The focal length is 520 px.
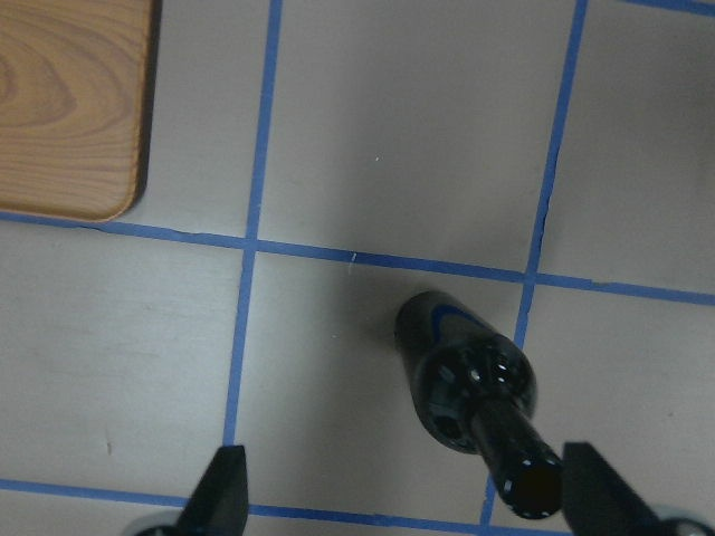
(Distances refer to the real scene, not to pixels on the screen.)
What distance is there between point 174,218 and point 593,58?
0.348 metres

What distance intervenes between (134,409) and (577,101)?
436 millimetres

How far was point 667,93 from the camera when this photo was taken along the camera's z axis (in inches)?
15.78

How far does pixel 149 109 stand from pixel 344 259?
188mm

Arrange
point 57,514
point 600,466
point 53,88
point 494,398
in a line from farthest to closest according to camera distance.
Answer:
point 57,514, point 53,88, point 494,398, point 600,466

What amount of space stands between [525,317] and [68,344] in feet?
1.232

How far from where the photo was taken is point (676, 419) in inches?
17.51

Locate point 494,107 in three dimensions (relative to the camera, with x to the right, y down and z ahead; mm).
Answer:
(102, -123, 400)

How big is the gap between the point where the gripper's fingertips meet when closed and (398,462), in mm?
306

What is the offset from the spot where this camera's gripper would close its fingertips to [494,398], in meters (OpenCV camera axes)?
(0.052, 0.005, 0.090)

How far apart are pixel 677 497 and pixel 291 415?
0.350m

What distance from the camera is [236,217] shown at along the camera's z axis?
0.409m

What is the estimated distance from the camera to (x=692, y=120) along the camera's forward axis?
405 millimetres

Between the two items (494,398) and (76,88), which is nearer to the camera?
(494,398)

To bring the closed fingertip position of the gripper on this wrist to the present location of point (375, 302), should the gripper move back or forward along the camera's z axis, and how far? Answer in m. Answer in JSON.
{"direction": "forward", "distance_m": 0.262}

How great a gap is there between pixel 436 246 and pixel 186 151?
21.0 cm

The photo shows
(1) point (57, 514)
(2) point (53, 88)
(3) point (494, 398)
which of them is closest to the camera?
(3) point (494, 398)

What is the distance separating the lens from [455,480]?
0.449 meters

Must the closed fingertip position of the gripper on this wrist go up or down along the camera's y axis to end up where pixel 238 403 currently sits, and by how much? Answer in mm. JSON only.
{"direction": "down", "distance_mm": 56}

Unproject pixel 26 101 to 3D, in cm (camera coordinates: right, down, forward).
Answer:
(-25.5, -12.6, 39.0)

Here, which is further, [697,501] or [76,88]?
[697,501]

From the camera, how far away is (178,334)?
1.387ft

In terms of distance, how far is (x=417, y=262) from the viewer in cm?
41.7

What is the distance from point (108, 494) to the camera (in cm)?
44.4

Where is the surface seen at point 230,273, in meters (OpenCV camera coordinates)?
(-0.106, 0.005, 0.416)

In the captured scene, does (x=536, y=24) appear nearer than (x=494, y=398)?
No

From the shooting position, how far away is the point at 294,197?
407mm
